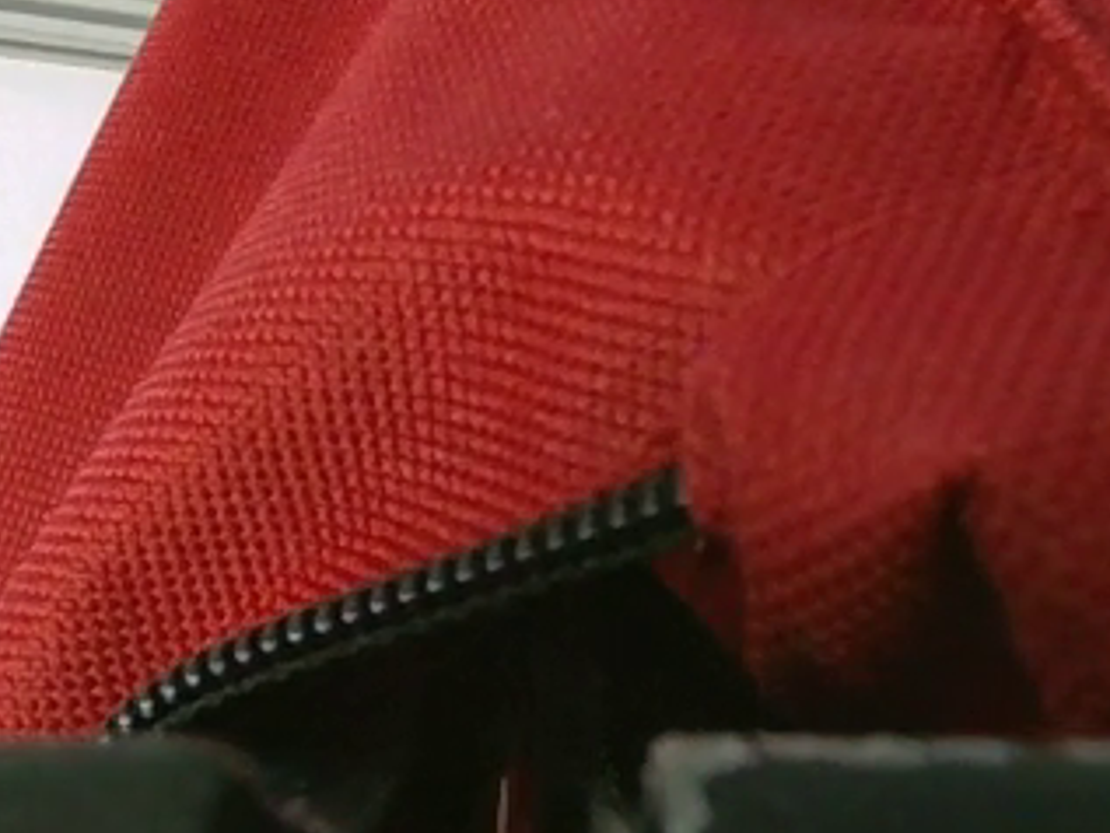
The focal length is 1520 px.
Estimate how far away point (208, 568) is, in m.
0.10
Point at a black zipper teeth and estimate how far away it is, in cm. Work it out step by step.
Location: (607, 533)
Edges: (107, 724), (686, 503)
Size in the image = √((686 - 107)² + (724 - 503)²) = 620 px
Physical size ≈ 3.7 cm
Distance = focal length × physical size / size in the image = 1520 × 3.7 / 620 = 9.1 cm
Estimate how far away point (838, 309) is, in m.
0.08
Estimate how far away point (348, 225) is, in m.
0.10
